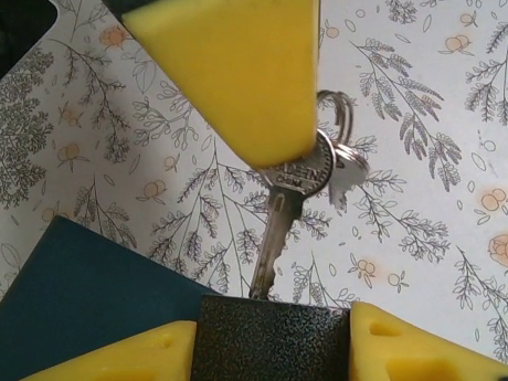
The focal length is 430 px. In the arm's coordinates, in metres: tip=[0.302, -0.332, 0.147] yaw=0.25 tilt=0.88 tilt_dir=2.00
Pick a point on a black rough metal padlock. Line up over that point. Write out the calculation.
Black rough metal padlock: pixel (273, 371)
Spot straight below the gripper: (266, 335)
Offset right in the image ≈ 0.003 m
Offset up in the image ≈ -0.007 m
Image right, in the arm's axes = (cos(yaw), sin(yaw)) = (cos(0.25), sin(0.25)) = (0.969, 0.247)
Image up, in the arm's axes = (-sin(yaw), cos(yaw)) = (-0.247, 0.969)
Move = offset right * image right + offset up * image up = 0.003 * (0.969, 0.247) + (-0.007) * (-0.247, 0.969) = (0.005, -0.006) m
Goal = tip + move = (0.302, -0.332) + (0.005, -0.006) = (0.307, -0.338) m
Length of the move = sqrt(0.005^2 + (-0.006)^2) = 0.008 m
Lined up already (within 0.02 m)? 0.008 < 0.02, so yes
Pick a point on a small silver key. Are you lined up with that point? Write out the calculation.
Small silver key: pixel (282, 218)
Spot straight below the gripper: (266, 335)
Offset right in the image ≈ 0.006 m
Offset up in the image ≈ 0.023 m
Image right, in the arm's axes = (cos(yaw), sin(yaw)) = (cos(0.25), sin(0.25)) = (0.969, 0.247)
Image up, in the arm's axes = (-sin(yaw), cos(yaw)) = (-0.247, 0.969)
Move = offset right * image right + offset up * image up = 0.006 * (0.969, 0.247) + 0.023 * (-0.247, 0.969) = (0.000, 0.024) m
Goal = tip + move = (0.302, -0.332) + (0.000, 0.024) = (0.302, -0.308) m
Length of the move = sqrt(0.000^2 + 0.024^2) = 0.024 m
Lined up (within 0.02 m)? 0.024 >= 0.02, so no
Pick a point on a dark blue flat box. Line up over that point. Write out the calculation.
Dark blue flat box: pixel (66, 311)
Spot straight below the gripper: (266, 335)
Offset right in the image ≈ -0.052 m
Offset up in the image ≈ 0.007 m
Image right, in the arm's axes = (cos(yaw), sin(yaw)) = (cos(0.25), sin(0.25)) = (0.969, 0.247)
Image up, in the arm's axes = (-sin(yaw), cos(yaw)) = (-0.247, 0.969)
Move = offset right * image right + offset up * image up = -0.052 * (0.969, 0.247) + 0.007 * (-0.247, 0.969) = (-0.052, -0.006) m
Goal = tip + move = (0.302, -0.332) + (-0.052, -0.006) = (0.250, -0.338) m
Length of the move = sqrt((-0.052)^2 + (-0.006)^2) = 0.052 m
Lined up already (within 0.02 m)? 0.052 >= 0.02, so no
